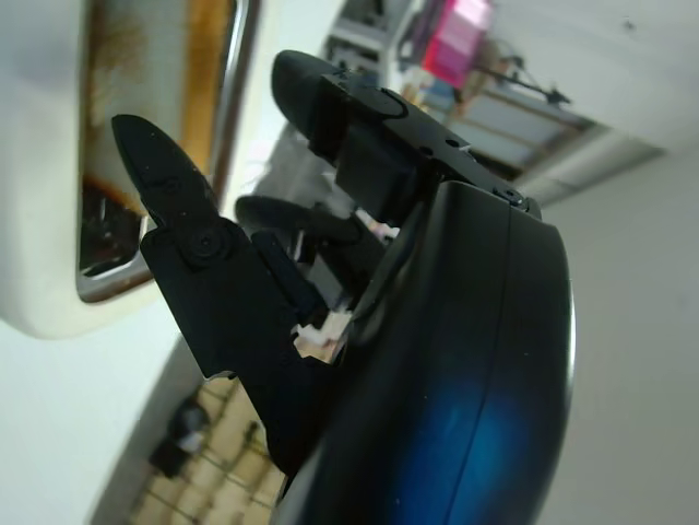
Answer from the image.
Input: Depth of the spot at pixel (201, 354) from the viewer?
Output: 70 millimetres
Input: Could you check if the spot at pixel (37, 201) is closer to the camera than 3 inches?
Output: no
